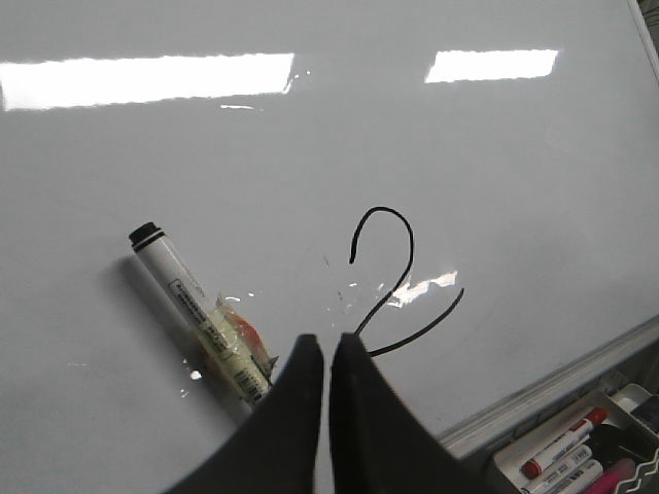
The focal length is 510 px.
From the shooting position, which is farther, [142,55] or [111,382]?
[142,55]

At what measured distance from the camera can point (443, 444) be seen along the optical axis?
1.010 ft

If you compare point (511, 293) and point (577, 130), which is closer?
point (511, 293)

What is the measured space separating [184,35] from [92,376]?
179 millimetres

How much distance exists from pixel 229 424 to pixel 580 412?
48.0cm

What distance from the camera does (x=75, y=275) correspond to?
225 mm

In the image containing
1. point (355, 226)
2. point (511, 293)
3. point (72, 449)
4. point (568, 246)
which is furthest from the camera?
point (568, 246)

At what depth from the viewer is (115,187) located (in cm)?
24.3

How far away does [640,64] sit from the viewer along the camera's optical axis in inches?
21.35

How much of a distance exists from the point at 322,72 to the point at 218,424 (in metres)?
0.212

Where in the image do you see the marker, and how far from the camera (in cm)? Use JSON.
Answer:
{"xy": [180, 293], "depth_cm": 23.8}

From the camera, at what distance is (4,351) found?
0.207m

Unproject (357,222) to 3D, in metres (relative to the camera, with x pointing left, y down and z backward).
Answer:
(-0.017, -0.002, -0.309)

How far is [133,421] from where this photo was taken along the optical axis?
0.224 m

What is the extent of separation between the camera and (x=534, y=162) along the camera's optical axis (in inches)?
16.45

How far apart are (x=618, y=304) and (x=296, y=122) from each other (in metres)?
0.332

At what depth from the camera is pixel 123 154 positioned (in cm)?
24.8

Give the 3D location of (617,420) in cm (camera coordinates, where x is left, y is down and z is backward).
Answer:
(-32.2, 21.7, -57.4)
